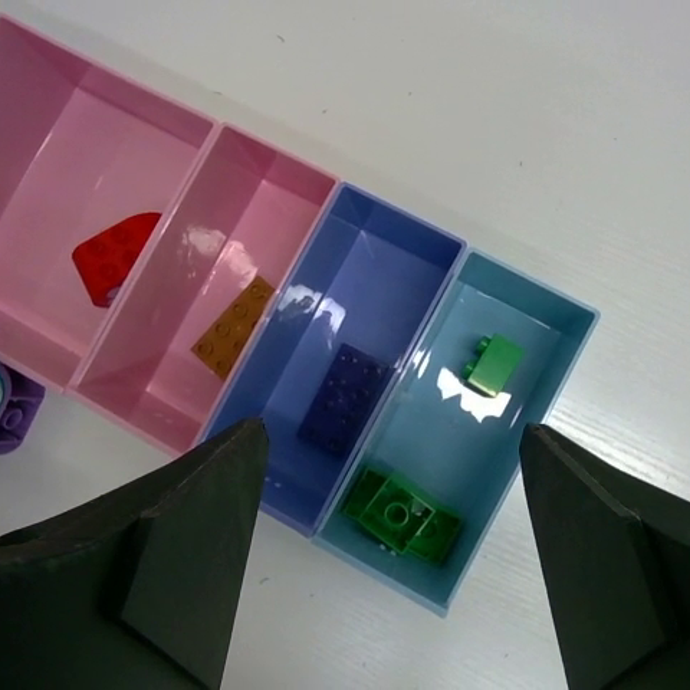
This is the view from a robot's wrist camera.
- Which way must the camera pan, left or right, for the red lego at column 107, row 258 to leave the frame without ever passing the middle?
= right
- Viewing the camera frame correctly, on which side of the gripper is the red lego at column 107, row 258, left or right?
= left
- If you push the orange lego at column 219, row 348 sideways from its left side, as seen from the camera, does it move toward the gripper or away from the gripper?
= toward the gripper
